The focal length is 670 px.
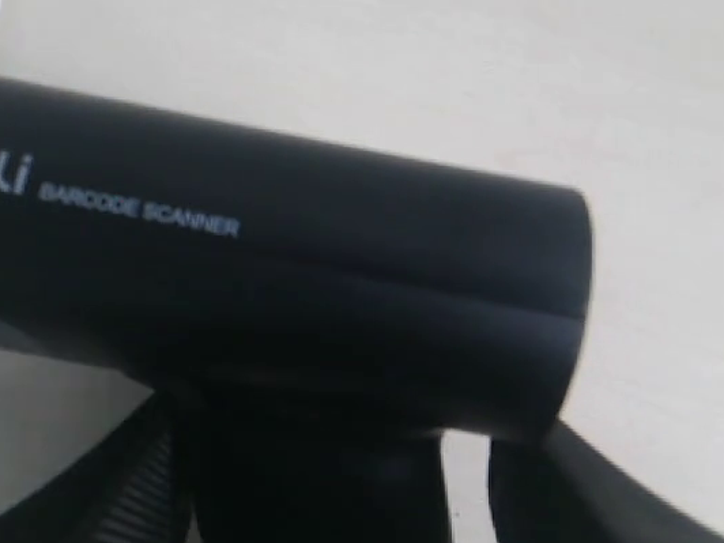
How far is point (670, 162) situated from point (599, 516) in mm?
140

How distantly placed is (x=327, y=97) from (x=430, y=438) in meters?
0.12

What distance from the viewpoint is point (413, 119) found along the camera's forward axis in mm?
190

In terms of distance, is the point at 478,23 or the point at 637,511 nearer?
the point at 637,511

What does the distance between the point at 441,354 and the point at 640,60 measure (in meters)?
0.15

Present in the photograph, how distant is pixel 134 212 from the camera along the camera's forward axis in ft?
0.26

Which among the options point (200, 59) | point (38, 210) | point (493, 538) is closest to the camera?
point (38, 210)

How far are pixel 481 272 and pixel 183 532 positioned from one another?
69 mm

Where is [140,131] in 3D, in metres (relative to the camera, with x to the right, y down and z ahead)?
(-0.029, -0.018, 0.086)

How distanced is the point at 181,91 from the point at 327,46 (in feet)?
0.14

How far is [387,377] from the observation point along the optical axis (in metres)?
0.09

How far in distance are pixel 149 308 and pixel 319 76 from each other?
0.12m

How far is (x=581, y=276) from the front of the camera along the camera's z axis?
3.30 inches

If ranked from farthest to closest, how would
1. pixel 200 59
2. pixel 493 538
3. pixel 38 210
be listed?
pixel 200 59 → pixel 493 538 → pixel 38 210

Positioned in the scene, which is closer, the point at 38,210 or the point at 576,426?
the point at 38,210

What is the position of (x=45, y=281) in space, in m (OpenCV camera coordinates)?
(-0.038, 0.001, 0.081)

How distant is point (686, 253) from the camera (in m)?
0.19

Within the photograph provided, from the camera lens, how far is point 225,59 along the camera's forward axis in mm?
190

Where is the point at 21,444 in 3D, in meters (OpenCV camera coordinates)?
(-0.081, 0.041, 0.160)

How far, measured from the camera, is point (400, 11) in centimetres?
19.8

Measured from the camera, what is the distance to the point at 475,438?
6.65 inches

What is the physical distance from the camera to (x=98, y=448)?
93mm

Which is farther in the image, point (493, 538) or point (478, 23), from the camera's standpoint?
point (478, 23)
